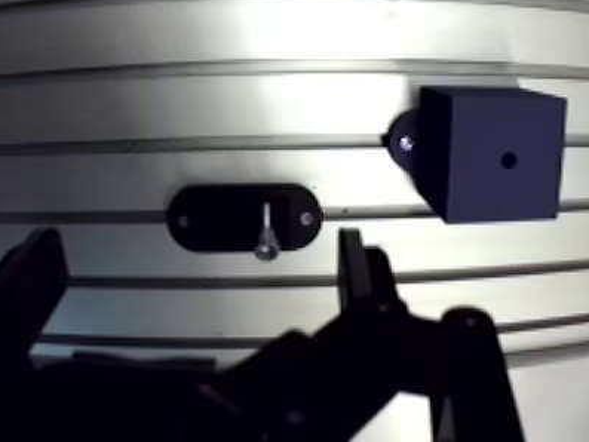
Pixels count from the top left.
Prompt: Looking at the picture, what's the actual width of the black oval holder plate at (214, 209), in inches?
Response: 1.7 in.

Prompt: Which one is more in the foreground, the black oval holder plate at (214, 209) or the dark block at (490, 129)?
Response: The dark block.

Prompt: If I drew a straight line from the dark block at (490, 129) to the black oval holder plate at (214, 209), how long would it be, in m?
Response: 0.180 m.

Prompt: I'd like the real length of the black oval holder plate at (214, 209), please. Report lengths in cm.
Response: 10.1 cm.

